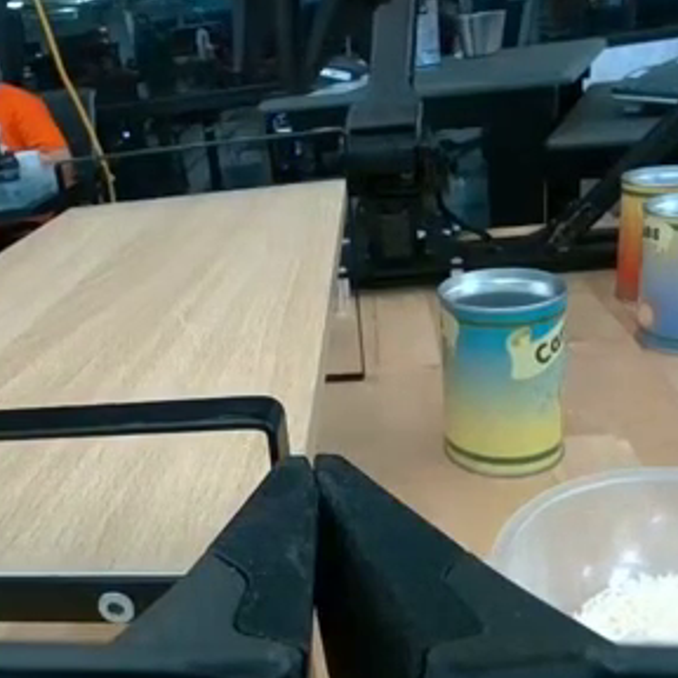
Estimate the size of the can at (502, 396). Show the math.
Actual span ~ 11.4 cm
Endpoints: (502, 269), (502, 474)
Span in pixels = 474 - 269 = 205 px
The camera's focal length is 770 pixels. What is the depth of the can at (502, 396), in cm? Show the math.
Depth = focal length * actual span / span in pixels = 770 * 11.4 / 205 = 42.8 cm
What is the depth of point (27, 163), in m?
2.182
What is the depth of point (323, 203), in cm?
44.4
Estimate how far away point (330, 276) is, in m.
0.318
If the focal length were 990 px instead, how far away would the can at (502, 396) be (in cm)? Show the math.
Depth = focal length * actual span / span in pixels = 990 * 11.4 / 205 = 55.1 cm
